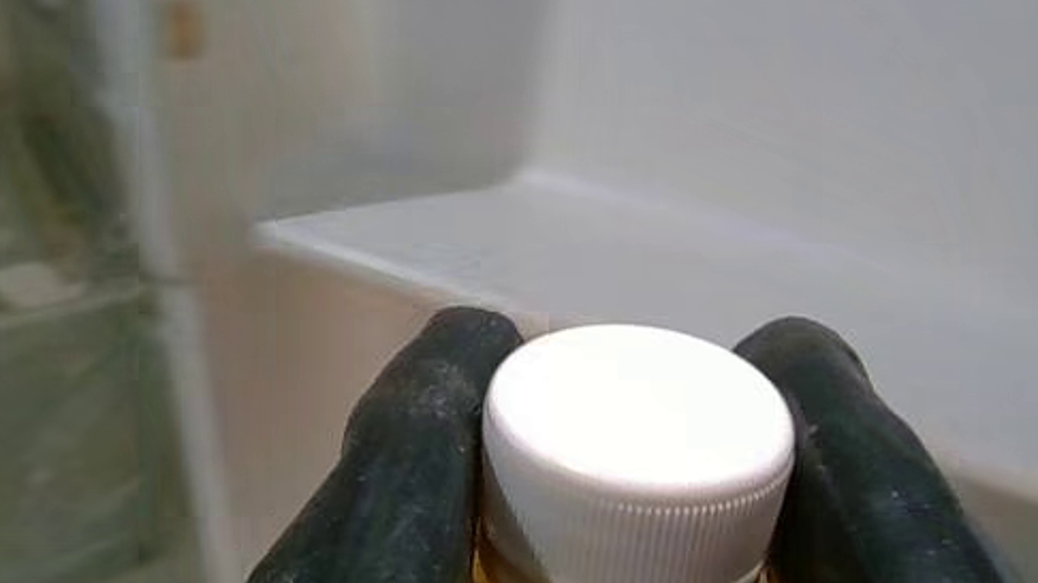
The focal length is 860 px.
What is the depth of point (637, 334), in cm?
8.7
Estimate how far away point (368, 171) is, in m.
0.255
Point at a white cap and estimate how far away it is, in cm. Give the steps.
Position in the image: (641, 447)
Opposite edges: (488, 482), (784, 482)
Span in the image = 784 - 488 = 296 px
Real span ~ 2.5 cm
Depth = focal length * real span / span in the image = 860 * 2.5 / 296 = 7.3 cm
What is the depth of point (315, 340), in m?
0.287
